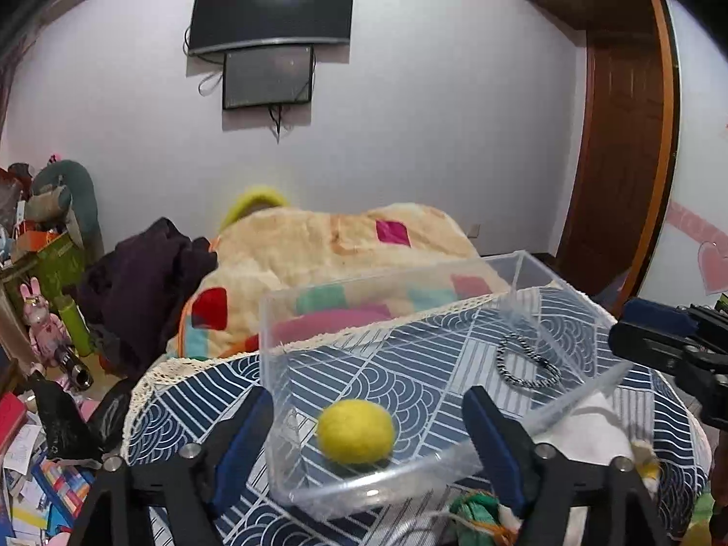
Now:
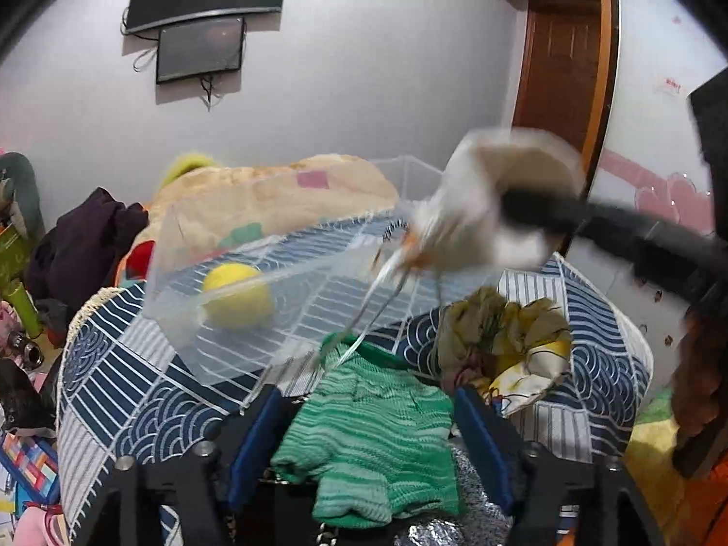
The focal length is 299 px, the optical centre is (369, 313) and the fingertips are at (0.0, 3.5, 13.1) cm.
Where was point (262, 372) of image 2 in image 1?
[381, 510]
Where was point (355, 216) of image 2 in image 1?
[461, 309]
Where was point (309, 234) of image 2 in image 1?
[416, 333]
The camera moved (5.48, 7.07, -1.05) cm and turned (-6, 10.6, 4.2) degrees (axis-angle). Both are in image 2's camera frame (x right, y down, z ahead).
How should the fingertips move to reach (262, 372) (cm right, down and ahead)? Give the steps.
In image 1: (381, 510)
Lens distortion: too large to triangulate
Depth by eye ≈ 18.4 cm
Right of the camera ≈ -7.0 cm
Down from the camera ≈ 3.9 cm
Offset = (right, down, depth) - fingertips = (-7.0, 3.9, 18.4) - (0.0, 3.5, 13.1) = (-7.0, 0.4, 5.3) cm
Is that point where the fingertips would close? no
